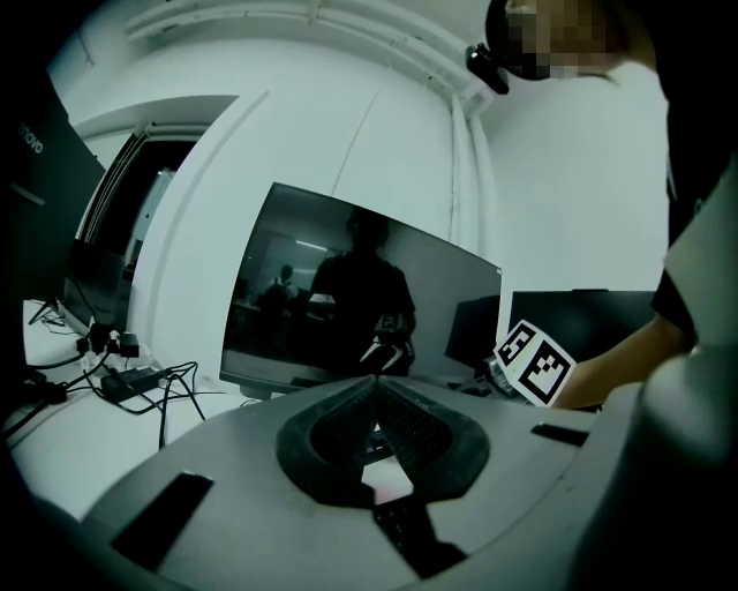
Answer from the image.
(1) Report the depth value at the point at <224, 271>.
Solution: around 16 in
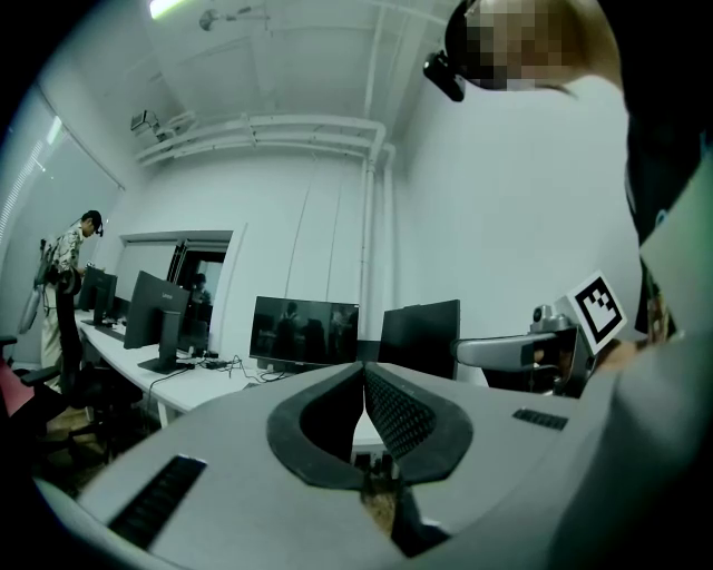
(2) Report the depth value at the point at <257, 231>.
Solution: around 50 in
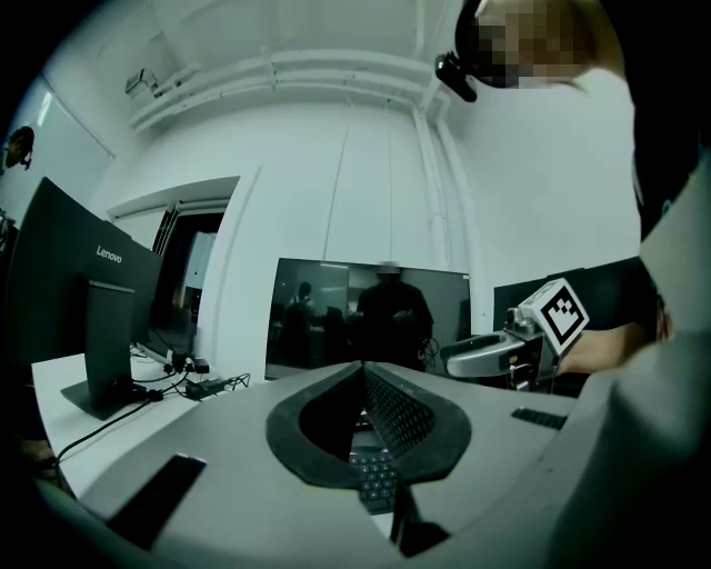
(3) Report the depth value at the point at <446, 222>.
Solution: around 29 in
